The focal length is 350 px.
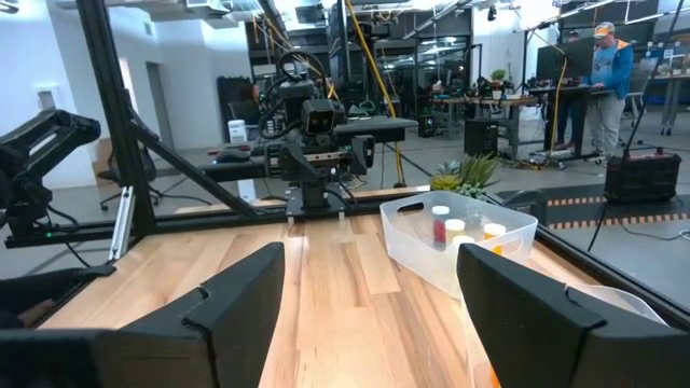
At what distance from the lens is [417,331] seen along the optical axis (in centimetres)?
38.1

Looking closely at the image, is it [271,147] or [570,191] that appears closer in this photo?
[271,147]

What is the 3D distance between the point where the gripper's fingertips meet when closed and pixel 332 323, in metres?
0.32

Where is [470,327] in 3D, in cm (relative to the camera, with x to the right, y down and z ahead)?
(13.9, 14.4, 38.1)

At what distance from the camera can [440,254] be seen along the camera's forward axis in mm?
437

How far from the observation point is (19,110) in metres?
3.54

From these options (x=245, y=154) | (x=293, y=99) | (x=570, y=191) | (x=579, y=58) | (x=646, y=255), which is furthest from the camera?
(x=579, y=58)

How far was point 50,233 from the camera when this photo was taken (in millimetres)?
712

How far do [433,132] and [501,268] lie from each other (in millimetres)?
5318

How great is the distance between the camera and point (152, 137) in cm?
67.2

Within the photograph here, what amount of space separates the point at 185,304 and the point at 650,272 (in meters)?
2.82

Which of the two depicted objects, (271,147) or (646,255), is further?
(646,255)

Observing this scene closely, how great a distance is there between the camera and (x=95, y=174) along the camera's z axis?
3831 mm

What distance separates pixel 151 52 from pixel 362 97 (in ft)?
13.24

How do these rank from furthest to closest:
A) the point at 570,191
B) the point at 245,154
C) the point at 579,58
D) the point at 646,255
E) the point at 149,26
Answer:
the point at 149,26
the point at 579,58
the point at 570,191
the point at 646,255
the point at 245,154

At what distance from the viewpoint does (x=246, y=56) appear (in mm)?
4576

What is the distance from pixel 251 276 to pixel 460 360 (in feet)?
1.06

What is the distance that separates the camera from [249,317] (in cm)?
7.5

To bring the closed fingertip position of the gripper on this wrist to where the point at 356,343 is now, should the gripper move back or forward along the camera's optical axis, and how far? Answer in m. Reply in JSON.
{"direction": "forward", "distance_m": 0.260}

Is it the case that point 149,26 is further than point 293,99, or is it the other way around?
point 149,26

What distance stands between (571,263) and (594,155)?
15.178 ft

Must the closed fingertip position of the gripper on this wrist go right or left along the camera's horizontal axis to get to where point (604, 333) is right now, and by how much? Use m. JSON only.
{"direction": "right", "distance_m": 0.031}

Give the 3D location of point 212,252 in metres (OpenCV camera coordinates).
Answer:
(-0.231, 0.101, 0.615)

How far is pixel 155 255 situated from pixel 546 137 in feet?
16.01

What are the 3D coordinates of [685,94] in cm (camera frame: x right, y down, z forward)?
(402.6, -119.5, 407.8)

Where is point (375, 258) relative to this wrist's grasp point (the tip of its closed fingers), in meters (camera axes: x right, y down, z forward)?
(0.040, 0.081, 0.446)

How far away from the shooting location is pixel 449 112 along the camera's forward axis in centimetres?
503.5
